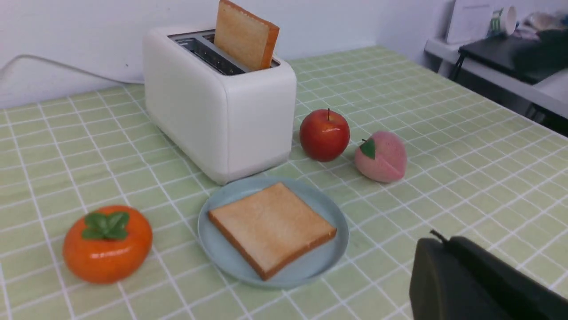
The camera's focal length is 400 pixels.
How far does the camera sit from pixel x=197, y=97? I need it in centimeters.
49.5 centimetres
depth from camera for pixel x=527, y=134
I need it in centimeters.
82.5 centimetres
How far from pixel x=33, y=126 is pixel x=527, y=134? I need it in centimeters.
90.8 centimetres
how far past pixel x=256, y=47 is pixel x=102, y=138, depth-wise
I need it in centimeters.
9.7 centimetres
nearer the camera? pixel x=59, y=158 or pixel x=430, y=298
Pixel x=430, y=298
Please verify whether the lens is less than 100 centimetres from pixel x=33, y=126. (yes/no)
Yes
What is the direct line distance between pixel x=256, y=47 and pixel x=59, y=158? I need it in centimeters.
31.8 centimetres
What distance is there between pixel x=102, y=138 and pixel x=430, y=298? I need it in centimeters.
61.4 centimetres
